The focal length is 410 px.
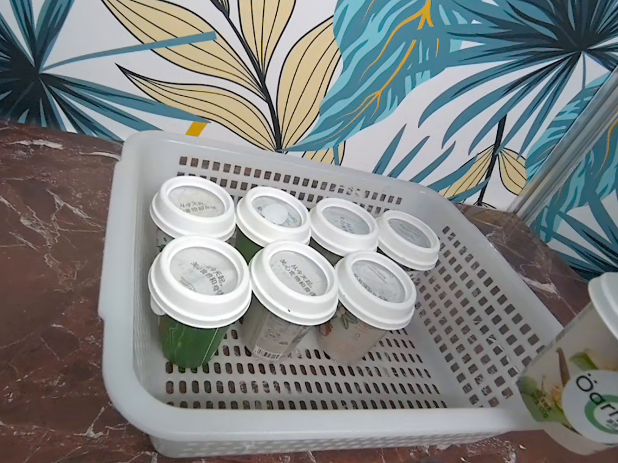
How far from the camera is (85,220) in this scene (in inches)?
15.14

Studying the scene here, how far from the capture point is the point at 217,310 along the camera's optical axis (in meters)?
0.259

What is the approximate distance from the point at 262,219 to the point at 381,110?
0.398 metres

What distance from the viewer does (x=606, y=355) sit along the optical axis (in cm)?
22.3

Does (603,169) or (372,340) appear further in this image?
(603,169)

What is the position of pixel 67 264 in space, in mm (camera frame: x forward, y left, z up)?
(337, 215, -28)

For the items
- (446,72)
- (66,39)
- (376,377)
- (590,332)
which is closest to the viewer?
(590,332)

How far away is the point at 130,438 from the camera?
0.254 metres

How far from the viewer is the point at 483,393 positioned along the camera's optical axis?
15.15 inches

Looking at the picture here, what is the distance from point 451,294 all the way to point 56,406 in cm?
36.6

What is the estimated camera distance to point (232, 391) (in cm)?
31.2

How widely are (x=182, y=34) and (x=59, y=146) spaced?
20.1 cm

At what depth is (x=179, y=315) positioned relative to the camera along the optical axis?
0.254 meters

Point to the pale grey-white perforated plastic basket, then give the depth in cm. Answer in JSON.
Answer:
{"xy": [295, 433], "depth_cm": 19.3}

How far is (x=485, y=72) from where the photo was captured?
706mm

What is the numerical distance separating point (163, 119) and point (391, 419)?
1.574 ft

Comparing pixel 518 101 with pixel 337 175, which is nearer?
pixel 337 175

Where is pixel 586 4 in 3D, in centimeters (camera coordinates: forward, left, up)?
(70.0, -40.8, 31.8)
